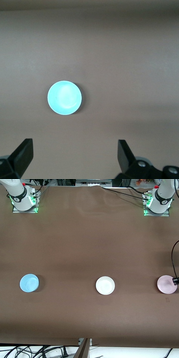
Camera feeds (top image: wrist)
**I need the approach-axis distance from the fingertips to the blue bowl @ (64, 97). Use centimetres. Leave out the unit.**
38.0

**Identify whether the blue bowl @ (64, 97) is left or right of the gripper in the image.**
left

